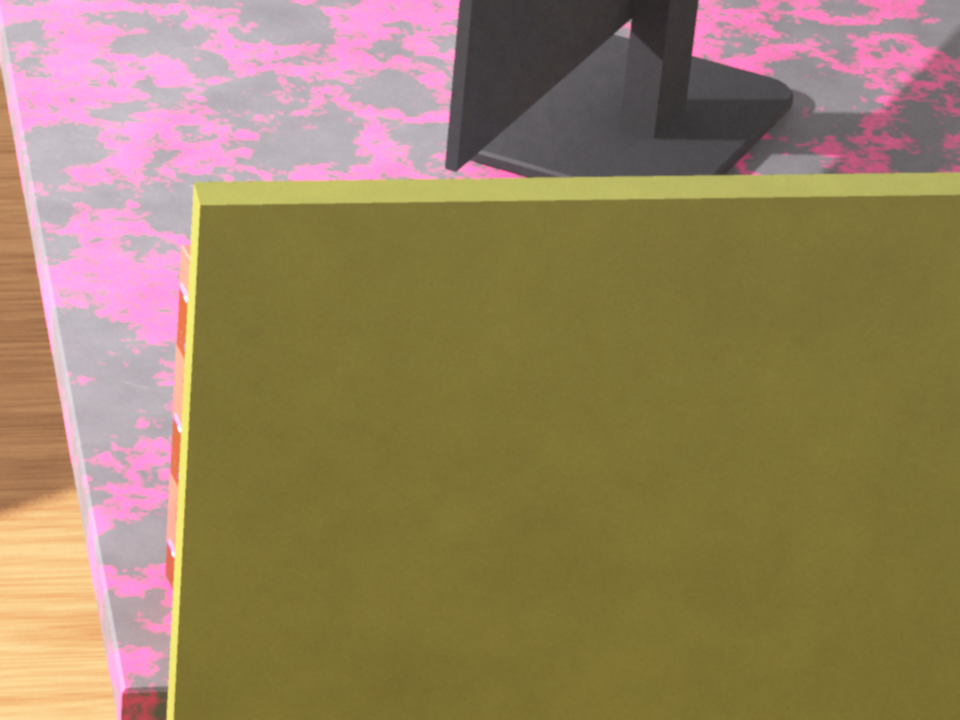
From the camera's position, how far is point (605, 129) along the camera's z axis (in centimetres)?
251.6

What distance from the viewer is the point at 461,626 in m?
1.641

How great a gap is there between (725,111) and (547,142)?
138mm

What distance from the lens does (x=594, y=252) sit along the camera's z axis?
1.559m

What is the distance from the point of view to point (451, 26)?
266.1 cm

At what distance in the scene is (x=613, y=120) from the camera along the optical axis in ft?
8.298

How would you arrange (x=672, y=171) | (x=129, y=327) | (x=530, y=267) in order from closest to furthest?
(x=530, y=267), (x=129, y=327), (x=672, y=171)

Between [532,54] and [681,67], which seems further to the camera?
[681,67]

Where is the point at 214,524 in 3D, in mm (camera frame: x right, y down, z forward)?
(-111, 69, 1591)

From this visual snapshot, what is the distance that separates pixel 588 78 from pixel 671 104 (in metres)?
0.082

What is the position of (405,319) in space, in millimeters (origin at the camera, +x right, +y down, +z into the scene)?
(-31, -17, 1558)

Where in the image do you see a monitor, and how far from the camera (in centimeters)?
(603, 96), 256.0 centimeters

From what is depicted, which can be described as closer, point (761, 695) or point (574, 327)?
point (574, 327)

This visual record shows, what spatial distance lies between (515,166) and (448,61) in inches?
6.73

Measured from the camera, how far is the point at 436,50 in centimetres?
262.5

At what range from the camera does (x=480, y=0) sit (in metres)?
2.228

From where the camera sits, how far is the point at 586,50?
2.421 meters

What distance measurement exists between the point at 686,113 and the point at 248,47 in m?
0.306
